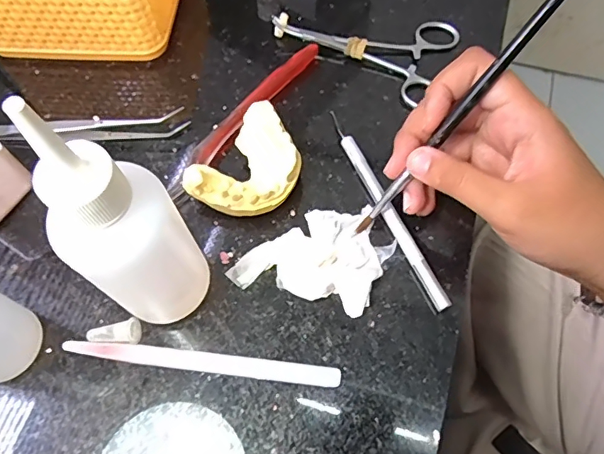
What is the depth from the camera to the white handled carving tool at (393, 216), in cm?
27.6
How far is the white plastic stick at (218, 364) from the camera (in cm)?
24.3
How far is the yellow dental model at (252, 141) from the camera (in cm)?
27.7
